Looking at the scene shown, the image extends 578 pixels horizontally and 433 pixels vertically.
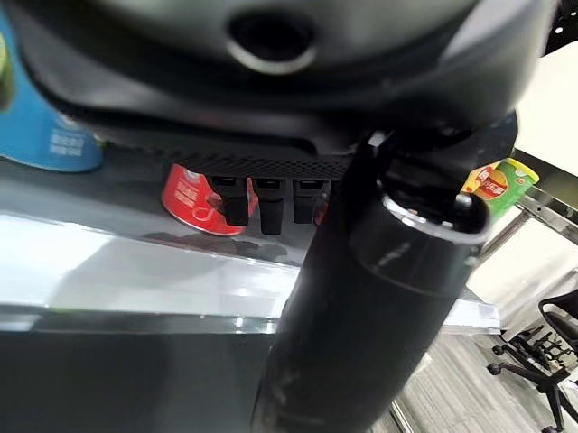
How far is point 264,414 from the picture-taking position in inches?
3.48

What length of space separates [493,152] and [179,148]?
70mm

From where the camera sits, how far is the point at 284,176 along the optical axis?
90mm

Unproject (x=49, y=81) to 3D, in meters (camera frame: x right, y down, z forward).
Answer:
(-0.043, -0.025, 0.046)

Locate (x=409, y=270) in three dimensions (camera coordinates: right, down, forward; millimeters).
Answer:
(22, 8, 54)

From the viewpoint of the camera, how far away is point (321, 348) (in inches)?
2.63

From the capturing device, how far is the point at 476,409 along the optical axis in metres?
1.13

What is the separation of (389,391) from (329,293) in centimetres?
3.3

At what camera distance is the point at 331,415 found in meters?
0.07

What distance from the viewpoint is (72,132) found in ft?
0.54

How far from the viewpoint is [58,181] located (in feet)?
0.58

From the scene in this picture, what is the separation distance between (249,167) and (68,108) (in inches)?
1.61

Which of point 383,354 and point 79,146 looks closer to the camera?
point 383,354

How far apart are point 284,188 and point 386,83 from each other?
0.10m

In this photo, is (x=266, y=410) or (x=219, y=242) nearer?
(x=266, y=410)

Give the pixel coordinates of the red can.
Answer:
[191, 193]

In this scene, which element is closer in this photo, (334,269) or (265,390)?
(334,269)

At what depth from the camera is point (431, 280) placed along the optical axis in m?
0.05
